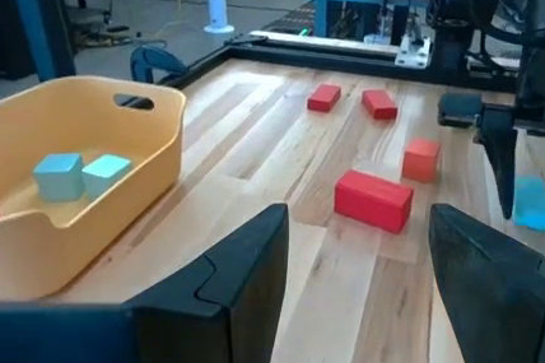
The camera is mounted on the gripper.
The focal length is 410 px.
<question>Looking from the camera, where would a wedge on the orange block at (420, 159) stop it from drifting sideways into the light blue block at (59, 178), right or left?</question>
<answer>Left</answer>
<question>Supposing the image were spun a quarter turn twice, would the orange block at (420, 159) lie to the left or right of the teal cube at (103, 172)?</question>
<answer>Left</answer>
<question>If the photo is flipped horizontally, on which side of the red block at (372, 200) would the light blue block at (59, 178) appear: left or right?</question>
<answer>Right</answer>
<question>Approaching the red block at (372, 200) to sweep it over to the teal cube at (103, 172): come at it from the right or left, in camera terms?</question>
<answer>Right</answer>
